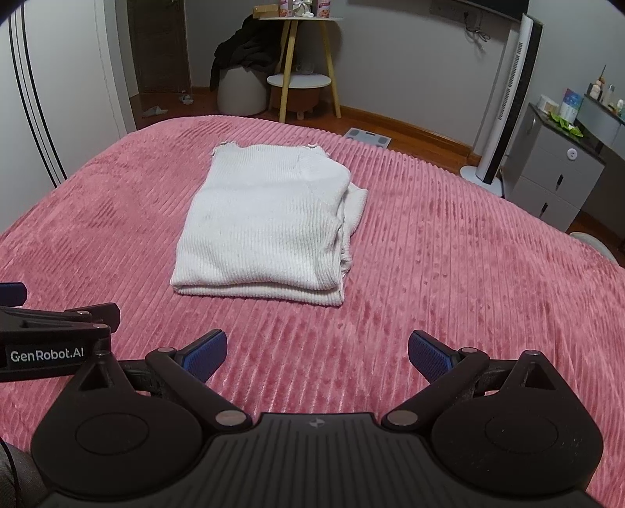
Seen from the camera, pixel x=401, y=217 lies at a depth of 409 mm.
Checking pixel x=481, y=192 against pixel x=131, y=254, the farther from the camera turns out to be pixel x=481, y=192.
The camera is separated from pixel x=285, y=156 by 425 mm.
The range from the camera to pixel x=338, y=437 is 51 mm.
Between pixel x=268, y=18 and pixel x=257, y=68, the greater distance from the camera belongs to pixel x=257, y=68.
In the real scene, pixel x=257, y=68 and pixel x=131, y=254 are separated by 1655 mm, point to point.
